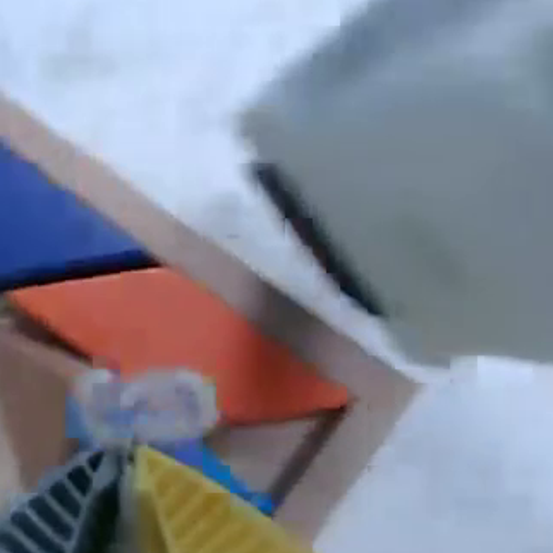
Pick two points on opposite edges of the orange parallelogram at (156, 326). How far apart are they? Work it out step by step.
True span ≈ 6.3 cm
Edges: (60, 282), (334, 409)
Span in the image = √((334 - 60)² + (409 - 282)²) = 302 px
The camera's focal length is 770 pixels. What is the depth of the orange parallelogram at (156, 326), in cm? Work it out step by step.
Distance from the camera = focal length × true span / span in the image = 770 × 6.3 / 302 = 16.1 cm
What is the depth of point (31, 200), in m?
0.172
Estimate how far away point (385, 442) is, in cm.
15.3
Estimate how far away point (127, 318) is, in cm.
16.3
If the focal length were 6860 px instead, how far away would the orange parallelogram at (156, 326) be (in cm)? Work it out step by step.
Distance from the camera = focal length × true span / span in the image = 6860 × 6.3 / 302 = 143.1 cm
